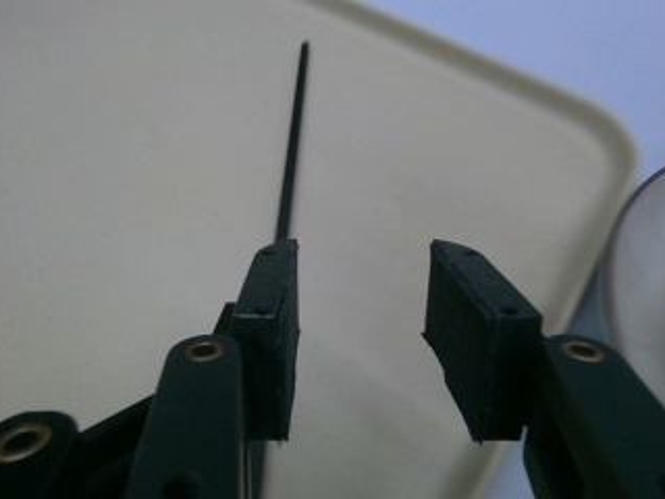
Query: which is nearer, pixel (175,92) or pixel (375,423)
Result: Pixel (375,423).
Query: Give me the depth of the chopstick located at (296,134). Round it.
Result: Around 21 centimetres.
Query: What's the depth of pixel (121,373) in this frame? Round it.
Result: Around 15 centimetres.
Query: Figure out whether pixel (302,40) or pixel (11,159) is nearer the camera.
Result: Pixel (11,159).
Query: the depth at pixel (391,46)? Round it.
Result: Around 24 centimetres.
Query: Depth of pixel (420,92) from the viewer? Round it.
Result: Around 23 centimetres.
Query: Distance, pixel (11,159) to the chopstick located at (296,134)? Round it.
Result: Around 13 centimetres.
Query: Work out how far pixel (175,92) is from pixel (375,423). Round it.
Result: Around 18 centimetres.
